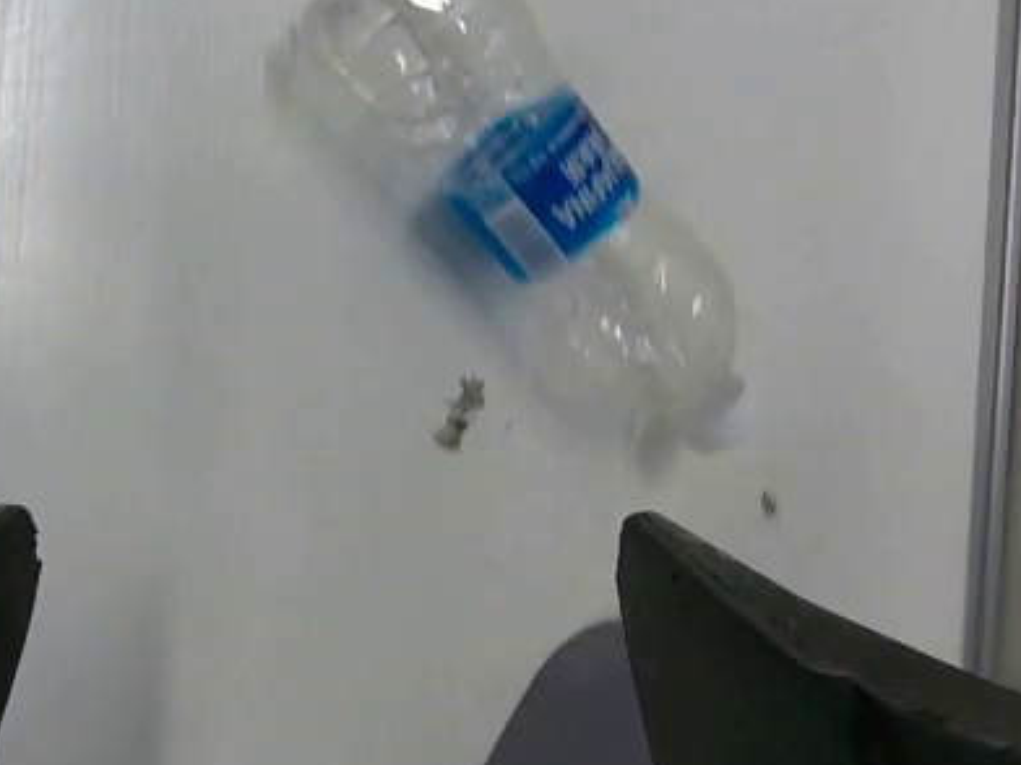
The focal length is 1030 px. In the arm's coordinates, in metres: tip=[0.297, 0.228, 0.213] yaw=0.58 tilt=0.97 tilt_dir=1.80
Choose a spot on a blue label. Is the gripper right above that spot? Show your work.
Blue label: pixel (543, 186)
Spot straight below the gripper: (67, 466)
Gap right in the image ≈ 0.141 m
Gap up in the image ≈ 0.093 m
Image right, in the arm's axes = (cos(yaw), sin(yaw)) = (cos(0.58), sin(0.58)) = (0.836, 0.548)
Image up, in the arm's axes = (-sin(yaw), cos(yaw)) = (-0.548, 0.836)
Move = gap right × image right + gap up × image up = 0.141 × (0.836, 0.548) + 0.093 × (-0.548, 0.836) = (0.067, 0.155) m
Target = tip + move = (0.297, 0.228) + (0.067, 0.155) = (0.364, 0.383) m
Length of the move = √(0.067² + 0.155²) = 0.169 m
Lined up (within 0.02 m)? 0.169 ≥ 0.02, so no
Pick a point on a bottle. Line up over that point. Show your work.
Bottle: pixel (418, 63)
Spot straight below the gripper: (67, 466)
Gap right in the image ≈ 0.124 m
Gap up in the image ≈ 0.147 m
Image right, in the arm's axes = (cos(yaw), sin(yaw)) = (cos(0.58), sin(0.58)) = (0.836, 0.548)
Image up, in the arm's axes = (-sin(yaw), cos(yaw)) = (-0.548, 0.836)
Move = gap right × image right + gap up × image up = 0.124 × (0.836, 0.548) + 0.147 × (-0.548, 0.836) = (0.023, 0.191) m
Target = tip + move = (0.297, 0.228) + (0.023, 0.191) = (0.320, 0.419) m
Length of the move = √(0.023² + 0.191²) = 0.192 m
Lined up before the move (within 0.02 m)? 0.192 ≥ 0.02, so no
